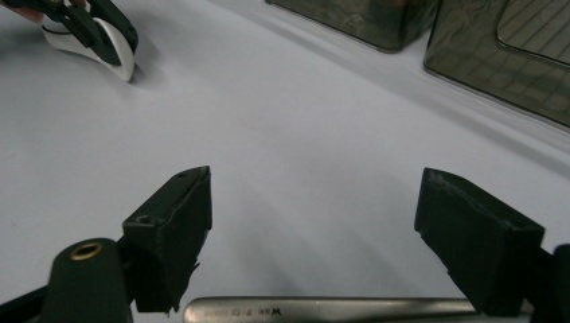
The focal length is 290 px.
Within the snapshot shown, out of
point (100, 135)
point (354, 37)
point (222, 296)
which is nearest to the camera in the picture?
point (222, 296)

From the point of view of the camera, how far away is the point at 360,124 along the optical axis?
0.542 ft

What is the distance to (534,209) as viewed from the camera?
0.12m

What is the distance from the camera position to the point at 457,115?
0.531ft

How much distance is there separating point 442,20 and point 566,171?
0.10 meters

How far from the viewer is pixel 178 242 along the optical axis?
0.221 ft

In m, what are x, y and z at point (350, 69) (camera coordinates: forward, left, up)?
(0.198, -0.044, 0.062)

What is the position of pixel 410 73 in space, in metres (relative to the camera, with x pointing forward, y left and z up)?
(0.188, -0.081, 0.057)

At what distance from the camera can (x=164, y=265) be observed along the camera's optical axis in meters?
0.06

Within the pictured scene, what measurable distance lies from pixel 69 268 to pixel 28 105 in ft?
0.75

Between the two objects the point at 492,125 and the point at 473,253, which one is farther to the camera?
the point at 492,125

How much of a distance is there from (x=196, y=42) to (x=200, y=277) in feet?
0.65

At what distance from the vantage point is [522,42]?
5.56 inches

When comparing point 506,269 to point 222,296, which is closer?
point 506,269

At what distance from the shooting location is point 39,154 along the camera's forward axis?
180mm

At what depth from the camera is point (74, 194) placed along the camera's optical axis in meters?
0.16

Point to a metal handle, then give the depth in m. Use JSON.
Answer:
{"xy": [323, 308], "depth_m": 0.107}

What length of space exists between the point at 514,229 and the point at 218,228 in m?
0.11
